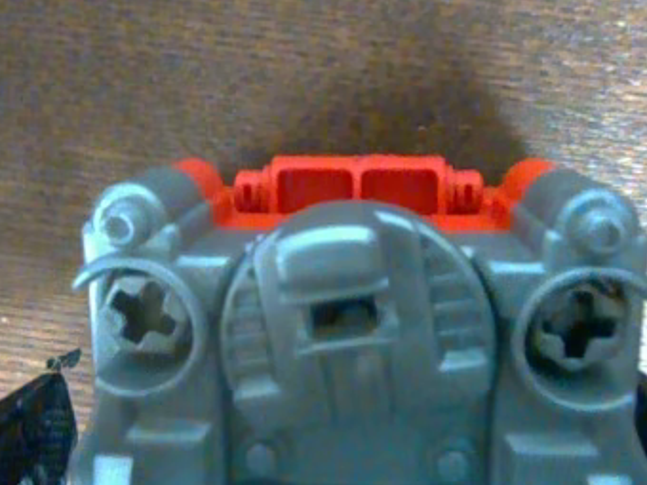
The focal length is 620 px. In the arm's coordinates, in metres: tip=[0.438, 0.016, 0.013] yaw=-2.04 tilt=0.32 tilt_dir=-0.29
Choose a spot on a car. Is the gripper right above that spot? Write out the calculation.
Car: at (356, 339)
Where the gripper would land: (320, 408)
Gap right in the image ~ 0.006 m
Gap up in the image ~ 0.020 m
Image right, in the arm's axes = (cos(yaw), sin(yaw)) = (cos(-2.04), sin(-2.04)) = (-0.452, -0.892)
Image up, in the arm's axes = (-sin(yaw), cos(yaw)) = (0.892, -0.452)
Move = gap right * image right + gap up * image up = 0.006 * (-0.452, -0.892) + 0.020 * (0.892, -0.452) = (0.015, -0.014) m
Goal = tip + move = (0.438, 0.016) + (0.015, -0.014) = (0.453, 0.002) m
Length of the move = sqrt(0.015**2 + (-0.014)**2) = 0.021 m
Lined up (within 0.02 m)? 0.021 >= 0.02, so no
